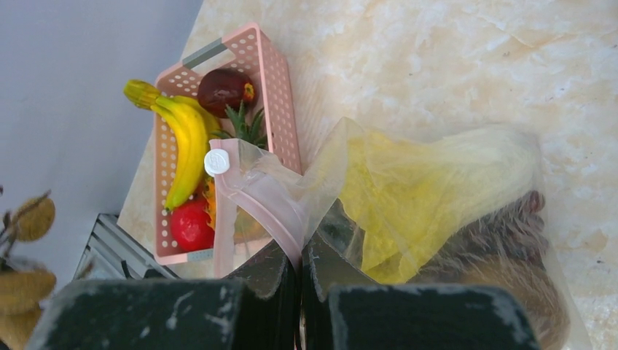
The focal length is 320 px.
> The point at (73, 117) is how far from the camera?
about 55.9 cm
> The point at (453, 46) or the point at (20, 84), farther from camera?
the point at (20, 84)
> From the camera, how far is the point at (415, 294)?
about 3.3 cm
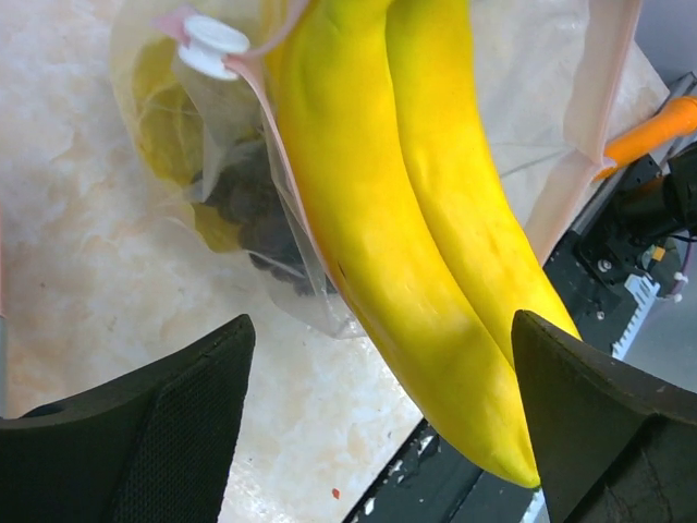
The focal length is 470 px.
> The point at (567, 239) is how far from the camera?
about 46.7 cm
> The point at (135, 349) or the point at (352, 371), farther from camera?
the point at (352, 371)
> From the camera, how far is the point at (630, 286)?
about 48.6 cm
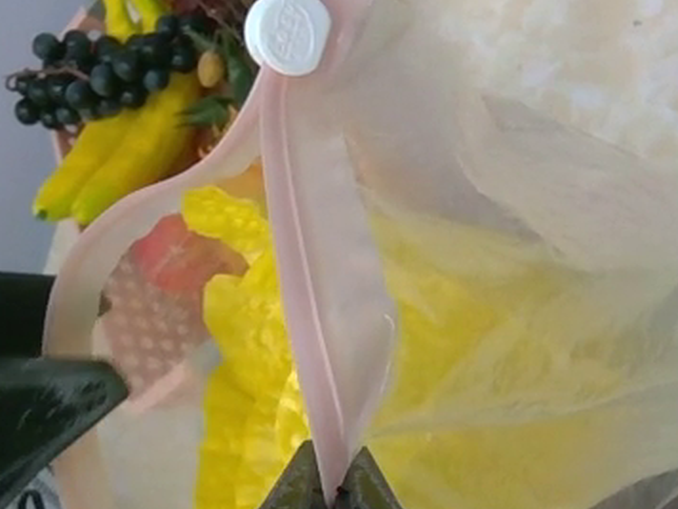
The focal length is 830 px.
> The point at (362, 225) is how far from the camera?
about 16.8 cm
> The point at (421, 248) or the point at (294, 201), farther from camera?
the point at (421, 248)
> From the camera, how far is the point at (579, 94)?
about 42.2 cm
